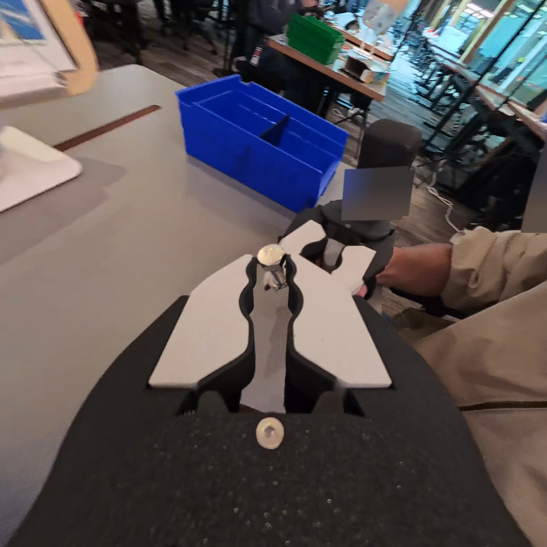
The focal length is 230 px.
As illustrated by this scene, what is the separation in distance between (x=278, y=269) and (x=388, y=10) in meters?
2.639

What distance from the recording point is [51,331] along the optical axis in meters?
0.233

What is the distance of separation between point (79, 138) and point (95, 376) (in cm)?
41.5

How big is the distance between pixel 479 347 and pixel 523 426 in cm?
9.3

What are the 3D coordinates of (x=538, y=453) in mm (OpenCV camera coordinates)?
(273, 185, 236)

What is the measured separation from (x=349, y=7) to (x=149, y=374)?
20.420ft

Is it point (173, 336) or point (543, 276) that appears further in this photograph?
point (543, 276)

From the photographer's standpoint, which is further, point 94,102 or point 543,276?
point 94,102

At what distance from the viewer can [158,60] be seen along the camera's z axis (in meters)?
2.420

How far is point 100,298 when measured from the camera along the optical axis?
264 mm

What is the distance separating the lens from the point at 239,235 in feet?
1.250

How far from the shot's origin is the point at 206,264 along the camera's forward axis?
330mm

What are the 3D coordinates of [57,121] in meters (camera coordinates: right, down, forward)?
(-0.384, -0.271, 0.408)

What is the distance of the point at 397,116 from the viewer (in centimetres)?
368.8

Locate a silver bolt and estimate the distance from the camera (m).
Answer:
(271,253), 0.137 m

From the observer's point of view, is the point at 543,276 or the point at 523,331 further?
the point at 543,276

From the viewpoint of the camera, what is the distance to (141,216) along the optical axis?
34.5 cm

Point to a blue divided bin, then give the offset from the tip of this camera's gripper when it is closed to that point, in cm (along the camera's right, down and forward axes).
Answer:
[260,153], offset (-2.1, -19.3, 24.6)

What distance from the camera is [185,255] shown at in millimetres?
329
